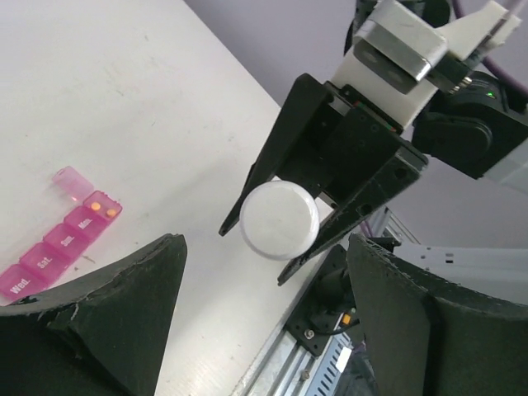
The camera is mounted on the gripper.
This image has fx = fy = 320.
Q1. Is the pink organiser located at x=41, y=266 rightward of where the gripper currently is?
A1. no

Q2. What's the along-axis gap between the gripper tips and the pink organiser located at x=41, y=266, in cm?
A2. Ignoring sideways offset, the pink organiser located at x=41, y=266 is ahead of the fingertips along the approach axis by 7.2 centimetres.

